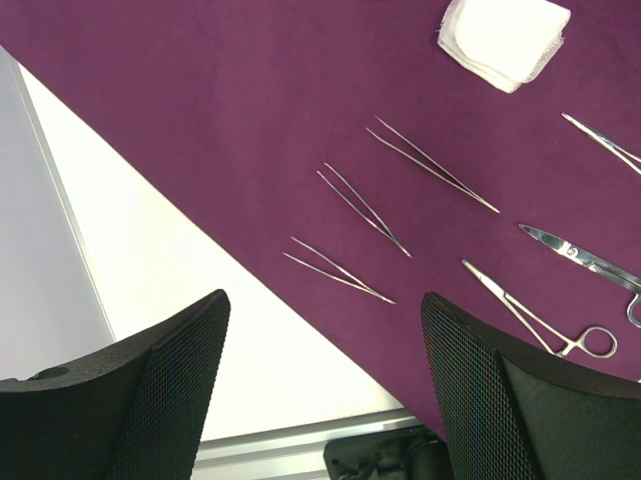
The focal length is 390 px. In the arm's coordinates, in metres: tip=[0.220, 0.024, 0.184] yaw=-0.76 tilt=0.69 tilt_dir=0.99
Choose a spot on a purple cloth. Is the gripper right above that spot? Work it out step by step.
Purple cloth: pixel (225, 99)
Where the gripper would land: (356, 230)
Offset right in the picture ~ -0.105 m
Offset up in the picture ~ 0.103 m
Picture right, in the arm's axes = (cos(yaw), sin(yaw)) = (cos(-0.76), sin(-0.76)) = (0.725, -0.689)
Picture up, in the arm's axes = (-sin(yaw), cos(yaw)) = (0.689, 0.725)
Move = offset right * picture right + offset up * picture up = -0.105 * (0.725, -0.689) + 0.103 * (0.689, 0.725) = (-0.005, 0.147) m
Target = tip + move = (0.220, 0.024) + (-0.005, 0.147) = (0.215, 0.171) m
Distance to move = sqrt((-0.005)**2 + 0.147**2) = 0.147 m
Lined up (within 0.02 m)? 0.147 >= 0.02, so no
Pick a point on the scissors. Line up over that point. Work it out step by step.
Scissors: pixel (511, 302)
Where the gripper would land: (356, 230)
Offset right in the picture ~ 0.126 m
Offset up in the picture ~ -0.056 m
Picture right, in the arm's axes = (cos(yaw), sin(yaw)) = (cos(-0.76), sin(-0.76)) = (0.725, -0.689)
Picture up, in the arm's axes = (-sin(yaw), cos(yaw)) = (0.689, 0.725)
Move = offset right * picture right + offset up * picture up = 0.126 * (0.725, -0.689) + (-0.056) * (0.689, 0.725) = (0.053, -0.127) m
Target = tip + move = (0.220, 0.024) + (0.053, -0.127) = (0.273, -0.103) m
Distance to move = sqrt(0.053**2 + (-0.127)**2) = 0.138 m
Lined up before the move (within 0.02 m)? 0.138 >= 0.02, so no
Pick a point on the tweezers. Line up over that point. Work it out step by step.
Tweezers: pixel (359, 285)
Where the gripper would land: (356, 230)
Offset right in the picture ~ 0.003 m
Offset up in the picture ~ -0.047 m
Picture right, in the arm's axes = (cos(yaw), sin(yaw)) = (cos(-0.76), sin(-0.76)) = (0.725, -0.689)
Picture up, in the arm's axes = (-sin(yaw), cos(yaw)) = (0.689, 0.725)
Move = offset right * picture right + offset up * picture up = 0.003 * (0.725, -0.689) + (-0.047) * (0.689, 0.725) = (-0.030, -0.036) m
Target = tip + move = (0.220, 0.024) + (-0.030, -0.036) = (0.190, -0.012) m
Distance to move = sqrt((-0.030)**2 + (-0.036)**2) = 0.047 m
Lined up before the move (within 0.02 m)? 0.047 >= 0.02, so no
